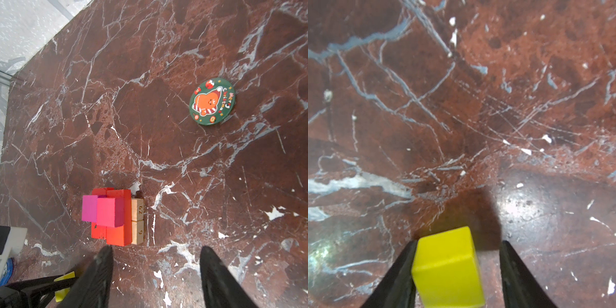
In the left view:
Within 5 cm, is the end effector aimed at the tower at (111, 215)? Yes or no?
No
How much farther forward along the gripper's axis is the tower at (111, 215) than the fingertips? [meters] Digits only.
0.084
